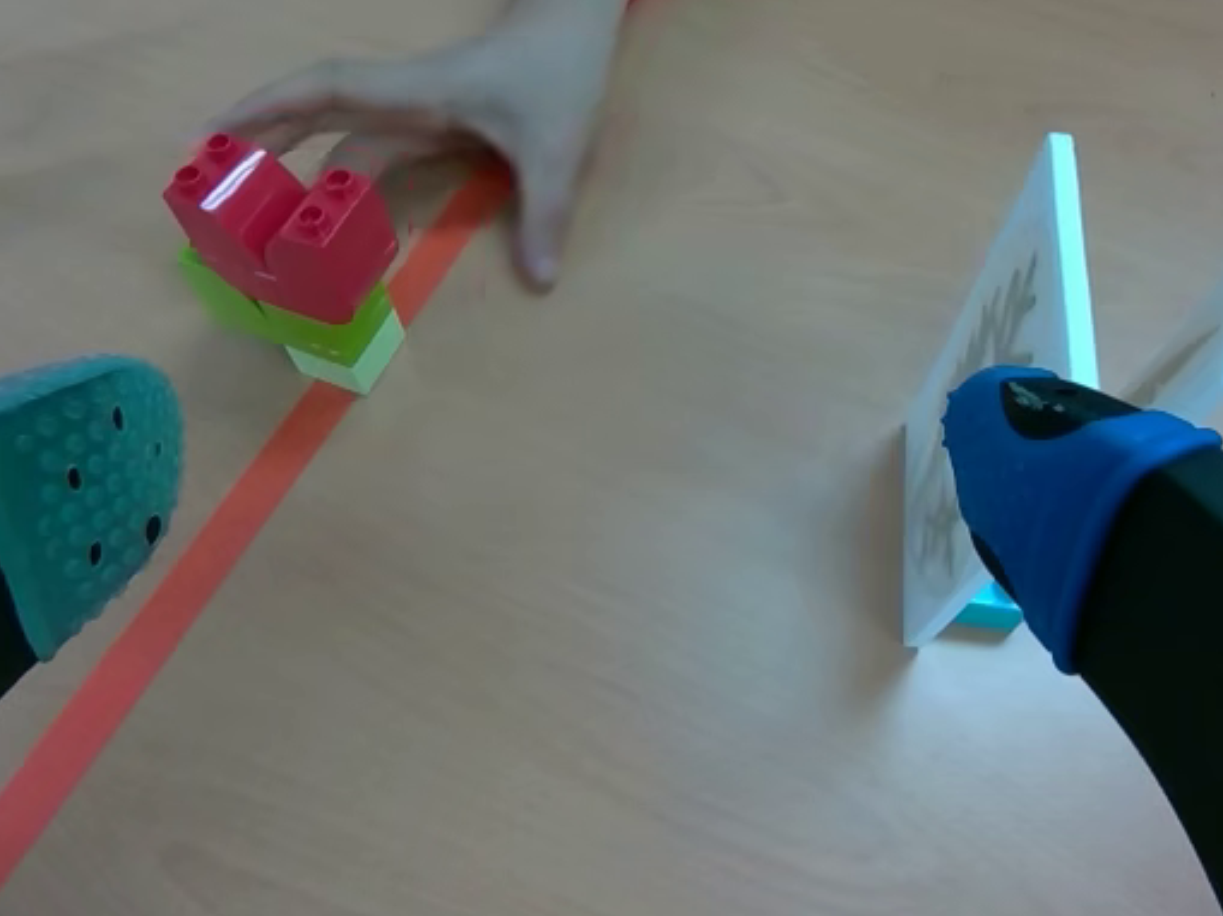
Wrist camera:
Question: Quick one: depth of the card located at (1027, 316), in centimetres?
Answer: Depth: 23.0 cm.

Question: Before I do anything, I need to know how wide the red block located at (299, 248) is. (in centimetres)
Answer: Approximately 4.5 cm.

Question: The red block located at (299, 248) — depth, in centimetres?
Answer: I'd estimate 30.0 cm.

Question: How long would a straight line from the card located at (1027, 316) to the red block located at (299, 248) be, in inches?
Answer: Approximately 8.6 in.

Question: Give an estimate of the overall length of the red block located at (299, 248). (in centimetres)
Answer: About 7.6 cm, I think.

